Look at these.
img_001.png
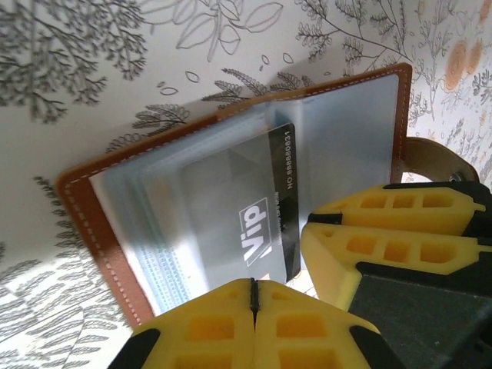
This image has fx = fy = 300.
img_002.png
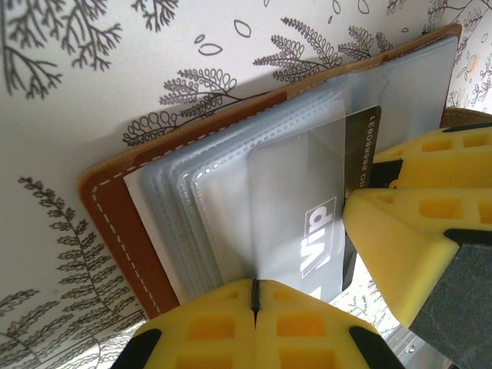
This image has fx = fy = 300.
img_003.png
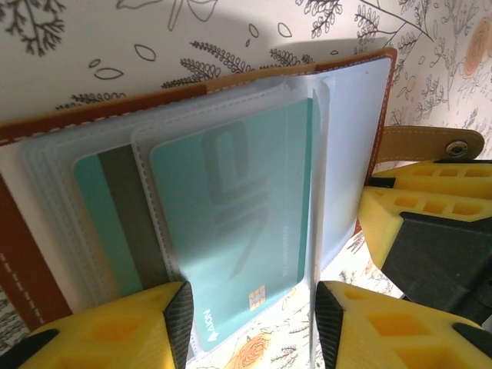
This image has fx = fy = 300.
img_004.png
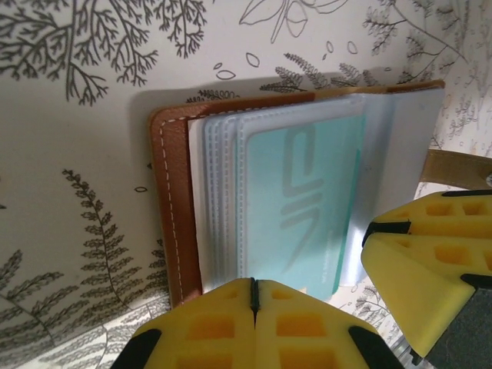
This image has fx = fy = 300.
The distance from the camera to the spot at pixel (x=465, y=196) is 4.9 inches.
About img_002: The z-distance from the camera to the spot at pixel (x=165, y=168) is 2.6 inches.
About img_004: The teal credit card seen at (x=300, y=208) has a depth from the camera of 4.2 inches.
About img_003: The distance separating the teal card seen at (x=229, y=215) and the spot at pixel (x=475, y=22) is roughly 8.7 inches.
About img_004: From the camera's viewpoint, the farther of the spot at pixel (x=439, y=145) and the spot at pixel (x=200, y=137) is the spot at pixel (x=439, y=145).
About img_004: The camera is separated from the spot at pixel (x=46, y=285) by 2.9 inches.
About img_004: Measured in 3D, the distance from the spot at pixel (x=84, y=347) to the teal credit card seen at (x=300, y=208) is 3.1 inches.
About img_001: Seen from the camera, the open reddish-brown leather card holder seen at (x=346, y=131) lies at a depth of 5.6 inches.
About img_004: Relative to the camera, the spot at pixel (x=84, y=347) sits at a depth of 3.4 inches.
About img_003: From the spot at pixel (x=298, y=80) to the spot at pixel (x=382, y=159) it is 3.9 inches.
